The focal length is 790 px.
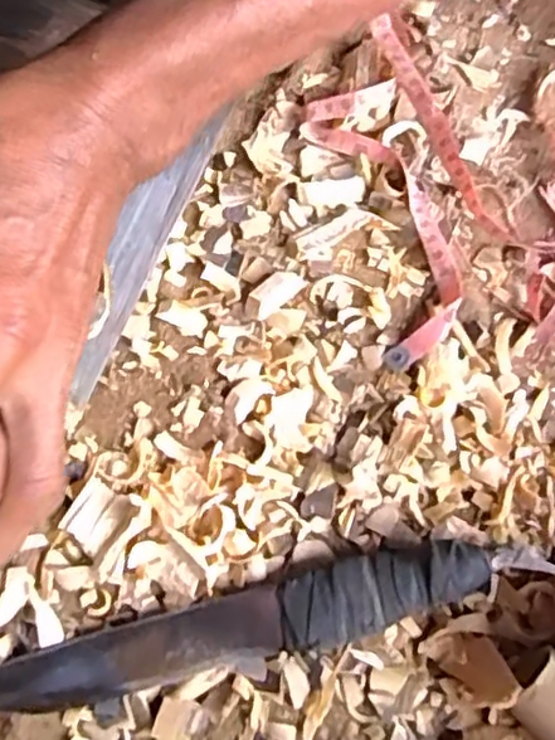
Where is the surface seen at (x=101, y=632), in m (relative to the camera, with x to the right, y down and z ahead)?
(-0.089, 0.131, 0.398)

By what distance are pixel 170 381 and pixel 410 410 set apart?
13.2 cm

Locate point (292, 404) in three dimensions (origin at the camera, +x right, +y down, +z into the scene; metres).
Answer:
(0.008, 0.019, 0.430)

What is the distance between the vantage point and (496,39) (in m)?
0.493

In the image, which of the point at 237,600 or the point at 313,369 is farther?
the point at 313,369

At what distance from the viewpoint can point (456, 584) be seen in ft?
1.276

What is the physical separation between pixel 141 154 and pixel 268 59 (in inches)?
2.17

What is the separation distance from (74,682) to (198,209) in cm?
26.2

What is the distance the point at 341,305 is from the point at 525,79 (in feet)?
0.623

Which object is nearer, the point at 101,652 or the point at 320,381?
the point at 101,652

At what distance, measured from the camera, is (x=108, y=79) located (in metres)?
0.253

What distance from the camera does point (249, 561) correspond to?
15.97 inches

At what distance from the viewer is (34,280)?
9.40 inches

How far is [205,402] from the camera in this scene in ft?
1.415

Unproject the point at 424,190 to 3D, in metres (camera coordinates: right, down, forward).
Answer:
(0.086, -0.106, 0.463)

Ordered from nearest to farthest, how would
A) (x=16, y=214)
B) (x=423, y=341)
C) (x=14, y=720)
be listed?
(x=16, y=214) → (x=14, y=720) → (x=423, y=341)

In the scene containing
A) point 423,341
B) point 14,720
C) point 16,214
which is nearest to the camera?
point 16,214

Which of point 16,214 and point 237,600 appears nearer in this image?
point 16,214

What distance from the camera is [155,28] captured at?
252 millimetres

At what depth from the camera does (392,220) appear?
0.452m

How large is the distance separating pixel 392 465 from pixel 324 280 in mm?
111

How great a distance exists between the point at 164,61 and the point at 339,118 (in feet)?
0.743

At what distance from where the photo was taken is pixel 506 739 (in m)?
0.381
